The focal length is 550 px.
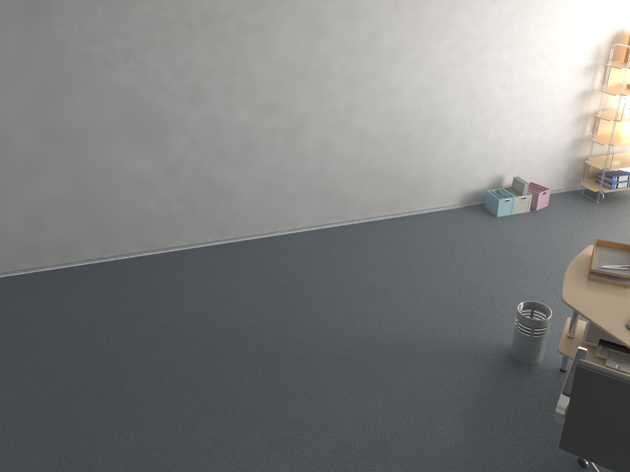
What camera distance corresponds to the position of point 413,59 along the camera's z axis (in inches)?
194

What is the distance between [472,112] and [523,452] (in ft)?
11.0

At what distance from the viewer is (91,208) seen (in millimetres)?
4811

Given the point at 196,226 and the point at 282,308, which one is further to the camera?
the point at 196,226

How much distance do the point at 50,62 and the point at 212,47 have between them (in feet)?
4.09

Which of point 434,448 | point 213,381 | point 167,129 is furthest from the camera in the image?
point 167,129

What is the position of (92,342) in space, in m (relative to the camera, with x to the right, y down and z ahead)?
(-1.63, 0.78, 3.99)

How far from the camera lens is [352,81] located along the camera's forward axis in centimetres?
488

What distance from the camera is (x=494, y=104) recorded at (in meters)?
5.33

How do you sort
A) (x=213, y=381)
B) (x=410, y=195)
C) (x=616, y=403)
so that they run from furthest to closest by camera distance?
1. (x=410, y=195)
2. (x=213, y=381)
3. (x=616, y=403)

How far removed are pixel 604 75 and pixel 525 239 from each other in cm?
195

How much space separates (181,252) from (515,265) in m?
3.02

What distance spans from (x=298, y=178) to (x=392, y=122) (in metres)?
1.03

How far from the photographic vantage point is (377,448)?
10.0 feet

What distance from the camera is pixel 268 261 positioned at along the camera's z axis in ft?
16.1

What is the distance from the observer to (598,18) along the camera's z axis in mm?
5193

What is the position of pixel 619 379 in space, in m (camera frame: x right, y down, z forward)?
(1.12, 0.53, 2.01)

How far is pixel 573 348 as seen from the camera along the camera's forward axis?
331 centimetres

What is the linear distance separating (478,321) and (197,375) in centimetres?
205

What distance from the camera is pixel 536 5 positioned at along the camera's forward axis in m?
4.98

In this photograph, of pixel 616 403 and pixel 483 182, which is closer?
pixel 616 403

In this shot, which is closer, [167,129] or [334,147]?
[167,129]

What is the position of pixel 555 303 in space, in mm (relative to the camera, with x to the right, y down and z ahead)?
(1847, 521, 4183)
